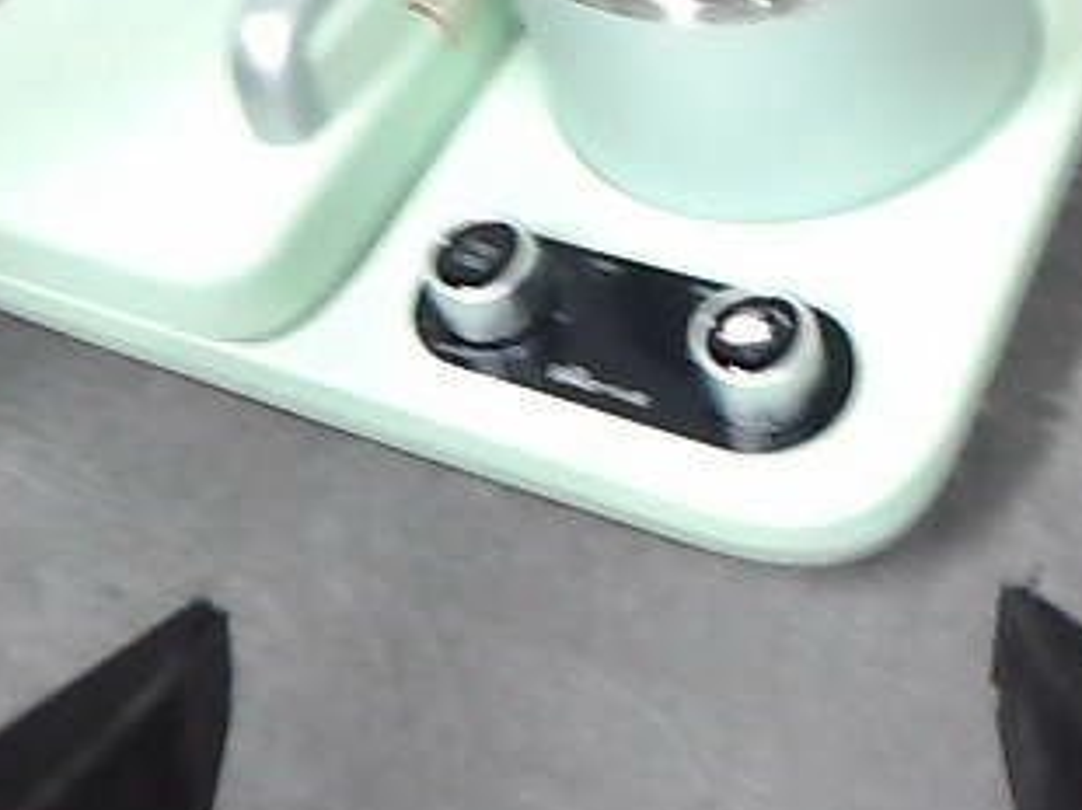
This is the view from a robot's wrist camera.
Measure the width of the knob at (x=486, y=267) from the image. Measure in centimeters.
3.2

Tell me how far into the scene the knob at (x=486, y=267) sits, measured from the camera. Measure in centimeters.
43.8

